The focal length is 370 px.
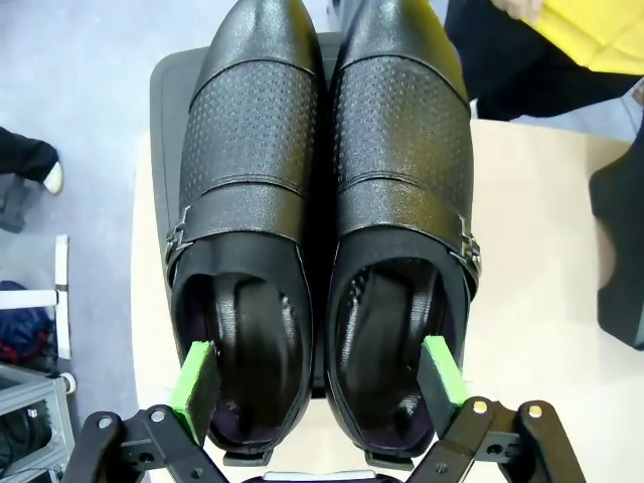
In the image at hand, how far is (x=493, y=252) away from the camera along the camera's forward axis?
0.315 metres

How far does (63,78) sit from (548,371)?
209.9 cm

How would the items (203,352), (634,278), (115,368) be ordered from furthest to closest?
(115,368) > (634,278) > (203,352)

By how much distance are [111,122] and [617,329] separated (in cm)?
171.9

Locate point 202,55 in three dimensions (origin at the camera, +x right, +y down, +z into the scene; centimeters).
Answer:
(-8.0, -12.9, 21.4)

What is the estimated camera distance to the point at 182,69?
0.217 metres

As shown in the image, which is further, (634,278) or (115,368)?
(115,368)

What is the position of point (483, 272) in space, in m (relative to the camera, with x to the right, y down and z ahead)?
(0.150, 0.023, 0.313)

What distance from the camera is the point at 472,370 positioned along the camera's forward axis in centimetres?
30.5

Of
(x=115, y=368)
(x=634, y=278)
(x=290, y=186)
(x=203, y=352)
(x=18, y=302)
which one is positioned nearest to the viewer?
(x=203, y=352)

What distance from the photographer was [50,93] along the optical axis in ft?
4.502

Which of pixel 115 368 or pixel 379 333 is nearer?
pixel 379 333

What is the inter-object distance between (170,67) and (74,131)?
157.5 cm

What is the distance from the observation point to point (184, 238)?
0.143 meters

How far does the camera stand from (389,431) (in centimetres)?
15.7

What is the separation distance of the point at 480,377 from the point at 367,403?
0.667ft

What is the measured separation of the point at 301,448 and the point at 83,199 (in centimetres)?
147.9

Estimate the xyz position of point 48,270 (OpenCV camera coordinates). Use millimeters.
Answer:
(-1218, 103, 1314)

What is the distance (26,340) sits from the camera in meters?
1.167

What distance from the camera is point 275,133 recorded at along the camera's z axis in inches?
6.08

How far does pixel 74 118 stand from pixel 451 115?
5.834 feet

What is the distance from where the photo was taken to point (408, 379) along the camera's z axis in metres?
0.153

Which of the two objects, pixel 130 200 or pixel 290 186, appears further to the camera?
pixel 130 200
